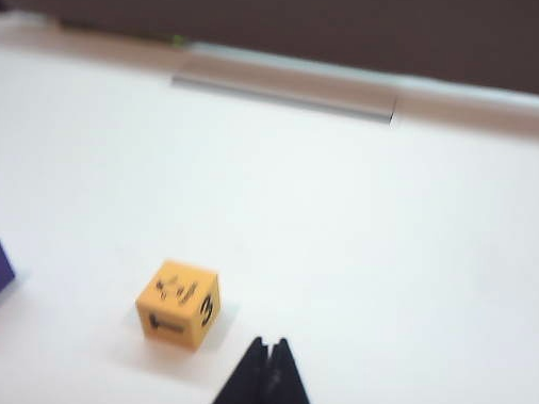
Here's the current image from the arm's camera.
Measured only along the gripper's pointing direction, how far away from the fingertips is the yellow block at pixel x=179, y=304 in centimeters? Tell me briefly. 21.3 centimetres along the approach axis.
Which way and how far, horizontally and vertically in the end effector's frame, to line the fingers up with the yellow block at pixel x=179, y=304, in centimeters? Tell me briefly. Go 10.6 centimetres to the left and 21.5 centimetres down.
